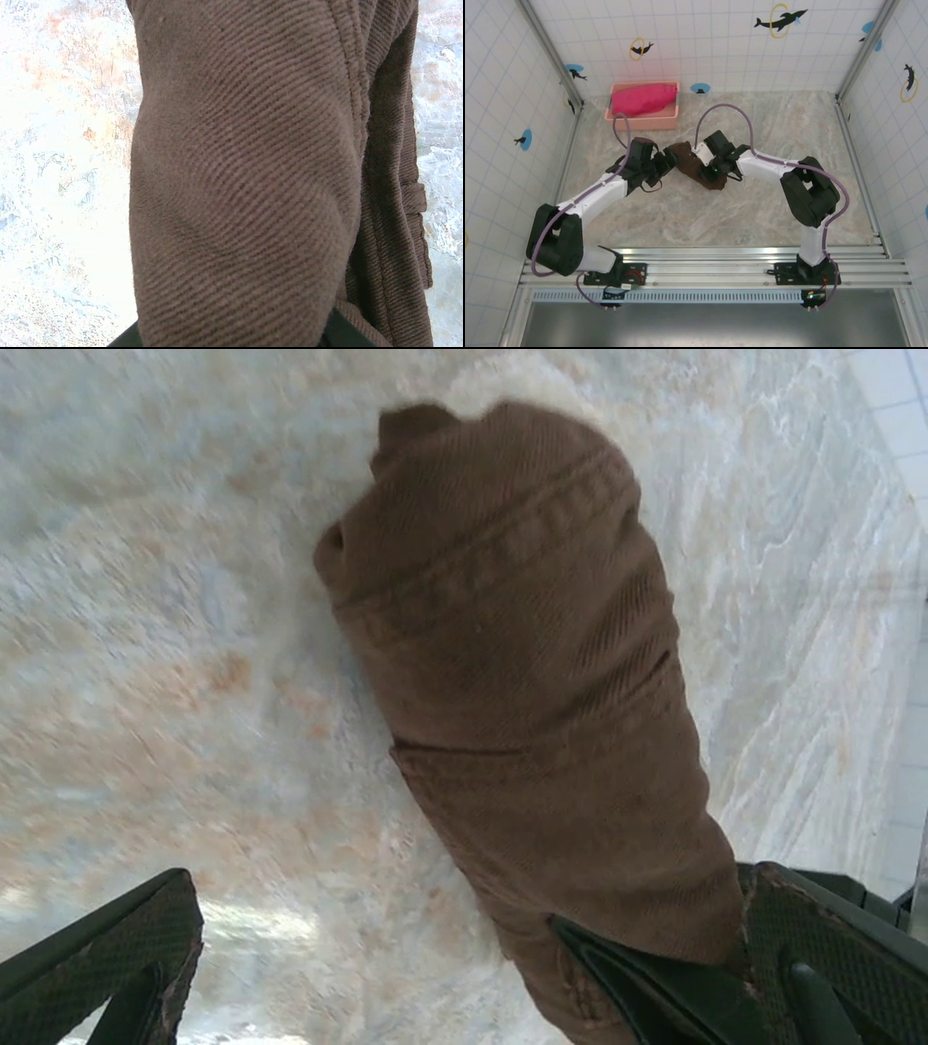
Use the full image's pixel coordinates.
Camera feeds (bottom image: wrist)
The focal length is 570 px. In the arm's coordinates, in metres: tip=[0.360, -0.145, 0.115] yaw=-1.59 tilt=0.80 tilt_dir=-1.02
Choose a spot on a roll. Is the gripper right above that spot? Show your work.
Roll: pixel (537, 683)
Spot straight below the gripper: (247, 794)
Offset right in the image ≈ 0.037 m
Offset up in the image ≈ 0.035 m
Image right, in the arm's axes = (cos(yaw), sin(yaw)) = (cos(-1.59), sin(-1.59)) = (-0.019, -1.000)
Image up, in the arm's axes = (-sin(yaw), cos(yaw)) = (1.000, -0.019)
Move = offset right × image right + offset up × image up = 0.037 × (-0.019, -1.000) + 0.035 × (1.000, -0.019) = (0.034, -0.038) m
Target = tip + move = (0.360, -0.145) + (0.034, -0.038) = (0.394, -0.183) m
Distance to move = √(0.034² + (-0.038)²) = 0.051 m
Lined up (within 0.02 m)? 0.051 ≥ 0.02, so no
